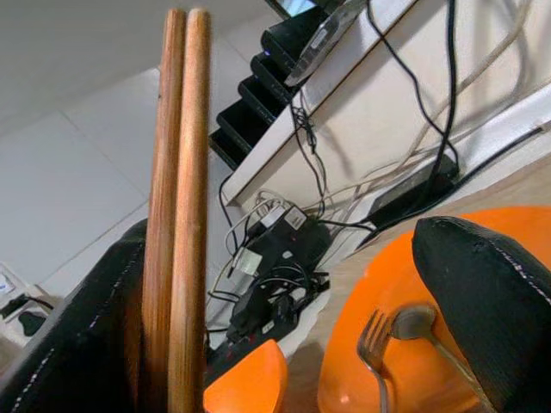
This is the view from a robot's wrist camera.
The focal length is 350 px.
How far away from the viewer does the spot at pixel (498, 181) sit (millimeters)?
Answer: 351 mm.
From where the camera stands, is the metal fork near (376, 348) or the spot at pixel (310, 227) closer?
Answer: The metal fork near (376, 348).
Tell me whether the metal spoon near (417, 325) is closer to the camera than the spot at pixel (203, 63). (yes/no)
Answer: No.
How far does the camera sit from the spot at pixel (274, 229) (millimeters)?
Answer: 631 mm.
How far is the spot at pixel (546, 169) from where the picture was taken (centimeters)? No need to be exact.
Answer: 30 cm.
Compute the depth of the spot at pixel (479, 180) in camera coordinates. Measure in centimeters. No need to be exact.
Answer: 40 cm.
